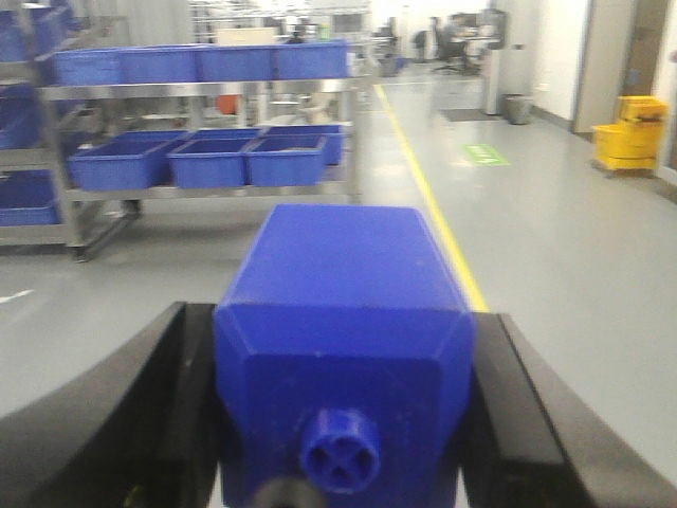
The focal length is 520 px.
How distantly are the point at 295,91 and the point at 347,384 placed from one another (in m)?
2.326

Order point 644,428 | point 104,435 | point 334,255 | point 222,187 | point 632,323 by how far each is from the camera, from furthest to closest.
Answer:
point 222,187 → point 632,323 → point 644,428 → point 334,255 → point 104,435

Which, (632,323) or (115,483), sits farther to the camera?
(632,323)

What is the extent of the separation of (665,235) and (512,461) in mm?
2988

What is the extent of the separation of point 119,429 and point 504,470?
0.053 meters

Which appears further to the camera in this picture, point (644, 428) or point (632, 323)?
point (632, 323)

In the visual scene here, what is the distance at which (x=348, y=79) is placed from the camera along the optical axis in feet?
7.500

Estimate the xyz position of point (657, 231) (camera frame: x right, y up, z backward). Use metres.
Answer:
(1.655, -0.009, -2.612)

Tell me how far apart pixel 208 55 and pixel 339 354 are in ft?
7.862

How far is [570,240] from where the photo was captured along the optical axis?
258.7 centimetres

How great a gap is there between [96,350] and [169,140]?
1278mm

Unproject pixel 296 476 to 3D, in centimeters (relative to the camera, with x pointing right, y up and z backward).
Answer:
(-0.5, -4.1, -8.6)

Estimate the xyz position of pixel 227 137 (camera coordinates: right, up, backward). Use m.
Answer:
(-0.514, 0.493, -2.782)

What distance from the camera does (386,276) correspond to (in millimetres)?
95

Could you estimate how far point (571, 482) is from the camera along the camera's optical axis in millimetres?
66

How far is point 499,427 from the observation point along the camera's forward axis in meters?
0.077

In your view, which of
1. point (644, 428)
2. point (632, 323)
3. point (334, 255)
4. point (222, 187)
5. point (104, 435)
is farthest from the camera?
point (222, 187)

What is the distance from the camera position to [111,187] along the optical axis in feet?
7.863

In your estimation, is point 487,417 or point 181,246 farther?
point 181,246

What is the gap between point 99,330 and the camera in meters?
1.988

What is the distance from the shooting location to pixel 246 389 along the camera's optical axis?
0.083 metres

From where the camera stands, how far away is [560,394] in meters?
0.084

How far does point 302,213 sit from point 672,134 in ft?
11.371
